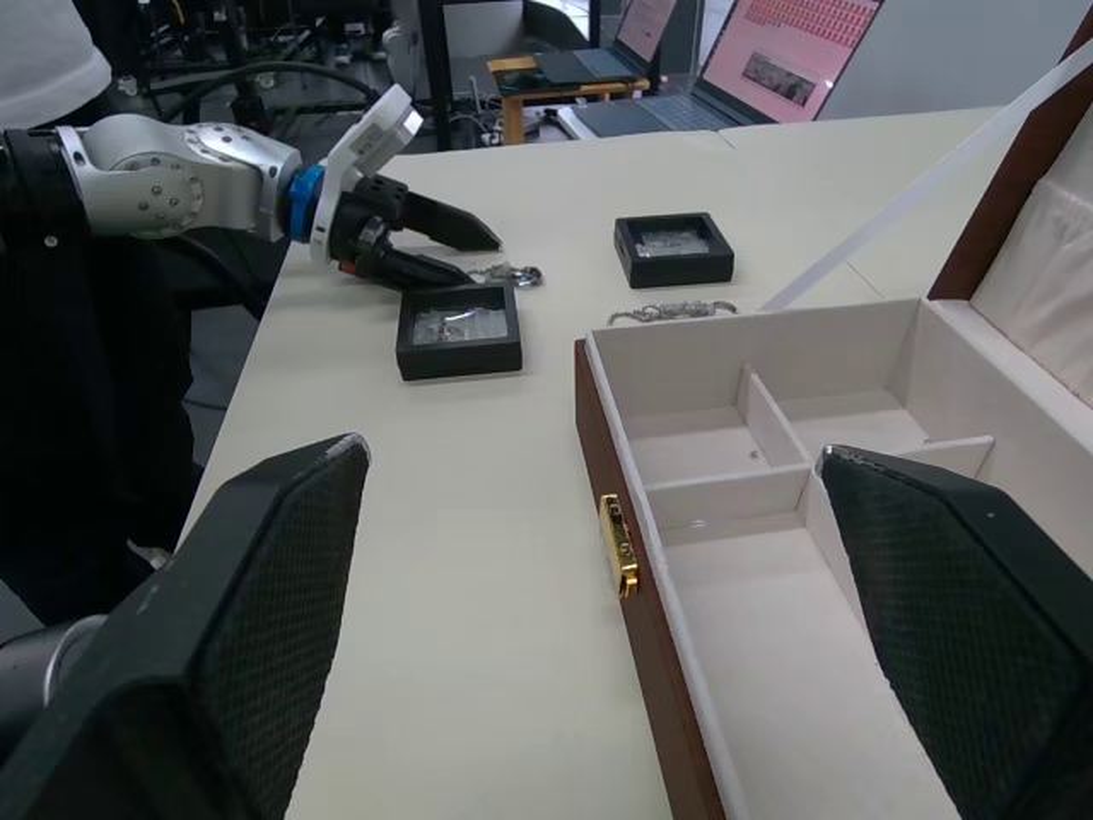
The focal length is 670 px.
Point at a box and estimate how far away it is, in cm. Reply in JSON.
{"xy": [701, 257], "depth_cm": 43.7}
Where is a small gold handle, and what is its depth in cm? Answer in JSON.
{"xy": [612, 521], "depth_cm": 22.6}
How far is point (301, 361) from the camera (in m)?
0.398
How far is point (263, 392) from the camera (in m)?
0.376
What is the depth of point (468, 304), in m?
0.423
